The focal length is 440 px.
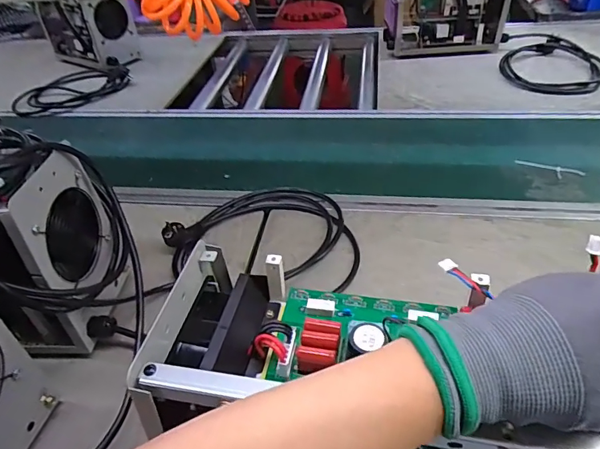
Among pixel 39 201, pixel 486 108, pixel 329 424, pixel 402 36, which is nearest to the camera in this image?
pixel 329 424

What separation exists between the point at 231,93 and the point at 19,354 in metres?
1.767

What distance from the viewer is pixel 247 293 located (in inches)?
13.62

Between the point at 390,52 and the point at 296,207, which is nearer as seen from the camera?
the point at 296,207

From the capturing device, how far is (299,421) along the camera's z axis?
20.0 centimetres

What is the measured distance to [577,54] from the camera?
1.203 meters

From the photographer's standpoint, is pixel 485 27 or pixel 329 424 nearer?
pixel 329 424

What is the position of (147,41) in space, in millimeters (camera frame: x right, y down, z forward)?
(-503, -602, 1434)

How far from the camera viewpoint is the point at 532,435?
23.2 centimetres

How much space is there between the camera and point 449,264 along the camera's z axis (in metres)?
0.325

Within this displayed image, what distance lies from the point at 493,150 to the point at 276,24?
76.86 inches

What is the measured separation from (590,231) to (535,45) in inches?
32.56

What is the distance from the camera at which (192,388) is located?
28.7 centimetres

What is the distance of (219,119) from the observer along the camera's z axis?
1127 millimetres

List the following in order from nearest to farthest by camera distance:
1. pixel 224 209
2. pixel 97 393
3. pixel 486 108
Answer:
pixel 97 393, pixel 224 209, pixel 486 108

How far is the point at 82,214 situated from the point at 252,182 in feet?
1.253

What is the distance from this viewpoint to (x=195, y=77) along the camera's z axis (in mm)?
1504

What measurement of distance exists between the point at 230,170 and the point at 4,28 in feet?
6.230

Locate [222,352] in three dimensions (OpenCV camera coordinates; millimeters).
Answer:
(-55, 90, 309)

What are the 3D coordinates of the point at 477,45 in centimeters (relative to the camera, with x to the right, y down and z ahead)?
(53.1, -53.6, 131.9)

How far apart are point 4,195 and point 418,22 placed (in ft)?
4.139

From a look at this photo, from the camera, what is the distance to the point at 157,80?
53.42 inches

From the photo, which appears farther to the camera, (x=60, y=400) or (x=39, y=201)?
(x=60, y=400)
